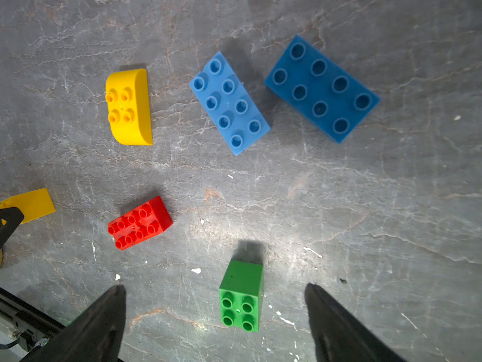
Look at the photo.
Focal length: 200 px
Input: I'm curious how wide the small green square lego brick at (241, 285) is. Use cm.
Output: Something like 3.4 centimeters.
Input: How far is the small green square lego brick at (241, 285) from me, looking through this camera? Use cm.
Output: It's roughly 16.6 centimeters from the lens.
